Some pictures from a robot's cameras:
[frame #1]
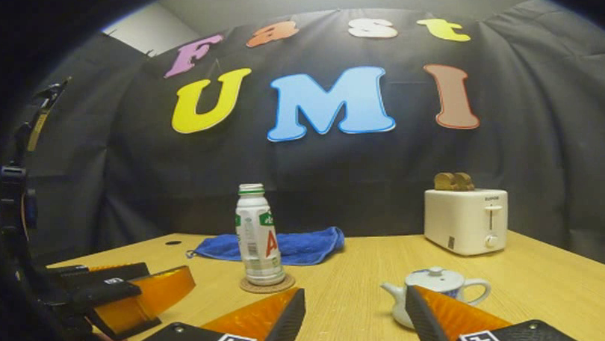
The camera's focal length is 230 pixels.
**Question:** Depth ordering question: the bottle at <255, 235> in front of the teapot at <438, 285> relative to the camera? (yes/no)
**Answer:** No

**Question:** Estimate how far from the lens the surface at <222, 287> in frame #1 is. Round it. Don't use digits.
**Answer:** Thirty-one centimetres

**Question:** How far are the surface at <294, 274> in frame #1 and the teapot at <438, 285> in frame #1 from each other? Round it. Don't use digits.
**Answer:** Twenty-seven centimetres

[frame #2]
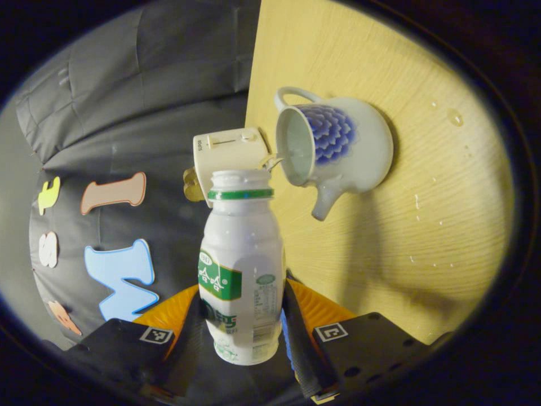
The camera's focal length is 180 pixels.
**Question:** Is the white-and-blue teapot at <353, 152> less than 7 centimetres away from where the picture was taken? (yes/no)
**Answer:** No

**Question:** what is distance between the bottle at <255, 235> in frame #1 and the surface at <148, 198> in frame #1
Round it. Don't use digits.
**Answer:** Sixty-six centimetres

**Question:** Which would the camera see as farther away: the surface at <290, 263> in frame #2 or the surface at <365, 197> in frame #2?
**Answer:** The surface at <290, 263> in frame #2

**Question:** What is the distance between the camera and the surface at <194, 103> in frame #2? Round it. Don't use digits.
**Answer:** Fifty-nine centimetres

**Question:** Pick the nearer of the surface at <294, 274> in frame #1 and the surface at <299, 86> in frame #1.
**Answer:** The surface at <294, 274> in frame #1

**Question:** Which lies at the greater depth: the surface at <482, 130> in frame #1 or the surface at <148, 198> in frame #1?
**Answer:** The surface at <148, 198> in frame #1

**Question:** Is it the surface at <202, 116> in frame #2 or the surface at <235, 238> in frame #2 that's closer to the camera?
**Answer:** The surface at <235, 238> in frame #2

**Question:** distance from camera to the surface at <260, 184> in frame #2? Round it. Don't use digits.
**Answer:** Ten centimetres

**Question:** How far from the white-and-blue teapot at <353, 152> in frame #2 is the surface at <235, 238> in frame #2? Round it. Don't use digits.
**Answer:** Eleven centimetres

